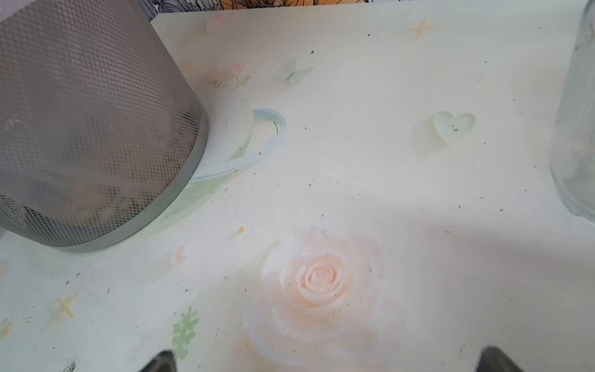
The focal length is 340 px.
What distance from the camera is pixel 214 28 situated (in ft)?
1.747

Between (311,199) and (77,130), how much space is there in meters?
0.198

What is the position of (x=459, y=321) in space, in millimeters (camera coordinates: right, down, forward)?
(97, 75, 199)

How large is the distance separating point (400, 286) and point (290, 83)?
249mm

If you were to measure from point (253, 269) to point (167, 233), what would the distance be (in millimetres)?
106

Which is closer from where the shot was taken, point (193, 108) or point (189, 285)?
point (189, 285)

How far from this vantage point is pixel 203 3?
58.8 cm

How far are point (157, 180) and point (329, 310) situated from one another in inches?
8.30

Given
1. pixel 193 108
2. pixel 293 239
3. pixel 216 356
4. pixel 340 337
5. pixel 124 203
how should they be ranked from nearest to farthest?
1. pixel 340 337
2. pixel 216 356
3. pixel 293 239
4. pixel 124 203
5. pixel 193 108

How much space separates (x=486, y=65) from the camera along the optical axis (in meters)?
0.292

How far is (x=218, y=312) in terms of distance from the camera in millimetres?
268

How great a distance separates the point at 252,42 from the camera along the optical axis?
1.532 feet

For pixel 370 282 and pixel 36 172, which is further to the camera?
pixel 36 172

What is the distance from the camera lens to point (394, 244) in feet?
0.786

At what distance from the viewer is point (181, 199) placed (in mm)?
353

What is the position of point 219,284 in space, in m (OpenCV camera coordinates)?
(-0.060, 0.072, 0.281)

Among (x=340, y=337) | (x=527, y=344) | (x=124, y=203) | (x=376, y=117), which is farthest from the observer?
(x=124, y=203)

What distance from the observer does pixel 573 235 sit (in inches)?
7.73

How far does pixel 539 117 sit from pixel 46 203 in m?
0.406

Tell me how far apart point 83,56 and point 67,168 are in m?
0.089

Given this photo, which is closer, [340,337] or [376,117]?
[340,337]

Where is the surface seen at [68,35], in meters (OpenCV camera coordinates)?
(-0.162, -0.101, 0.255)

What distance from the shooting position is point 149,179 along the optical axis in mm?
343
